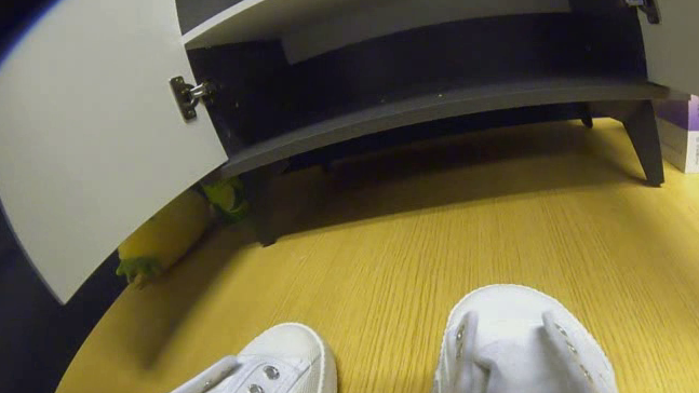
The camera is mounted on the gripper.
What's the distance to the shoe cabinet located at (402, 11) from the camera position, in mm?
approx. 502mm
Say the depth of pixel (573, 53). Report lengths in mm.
approx. 444mm
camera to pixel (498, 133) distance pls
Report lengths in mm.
approx. 573mm
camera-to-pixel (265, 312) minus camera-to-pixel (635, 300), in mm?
approx. 158mm
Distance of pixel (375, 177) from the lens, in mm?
approx. 545mm
